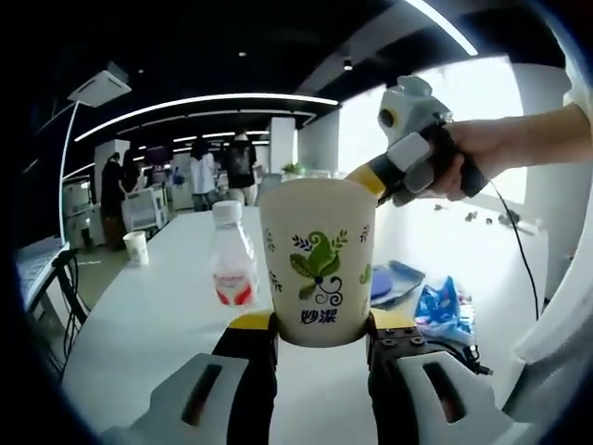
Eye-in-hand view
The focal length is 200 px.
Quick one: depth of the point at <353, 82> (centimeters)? Approx. 315.9 centimeters.
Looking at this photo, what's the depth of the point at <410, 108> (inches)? Approx. 5.9 inches.
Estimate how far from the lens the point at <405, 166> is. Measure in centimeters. Approx. 12.9 centimeters.
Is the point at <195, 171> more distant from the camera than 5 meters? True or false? False.
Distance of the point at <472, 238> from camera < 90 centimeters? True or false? True.
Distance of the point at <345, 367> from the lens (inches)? Approx. 7.4 inches.
